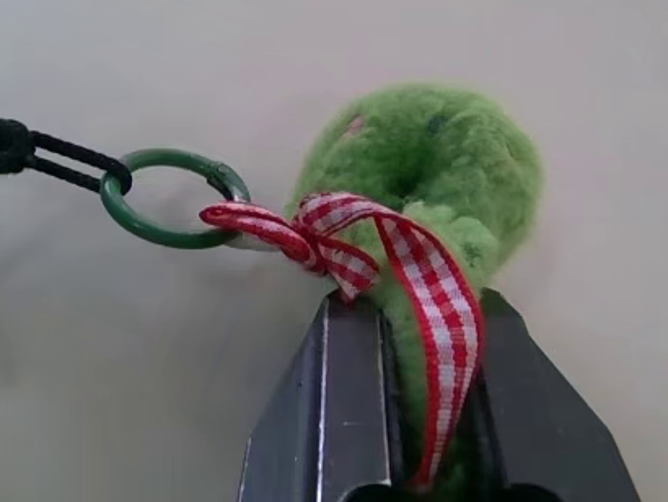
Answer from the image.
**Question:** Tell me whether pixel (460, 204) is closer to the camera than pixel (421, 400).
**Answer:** No.

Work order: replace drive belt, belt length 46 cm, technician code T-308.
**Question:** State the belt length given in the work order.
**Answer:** The belt length is 46 cm.

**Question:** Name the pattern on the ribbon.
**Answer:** Red and white gingham check

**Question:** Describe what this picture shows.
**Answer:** A dark gripper holds a fuzzy green plush object with a checked ribbon tied to a green ring, which is looped onto a black cord against a pale surface.

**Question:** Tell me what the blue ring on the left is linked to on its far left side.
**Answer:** The ring is green; a black cord

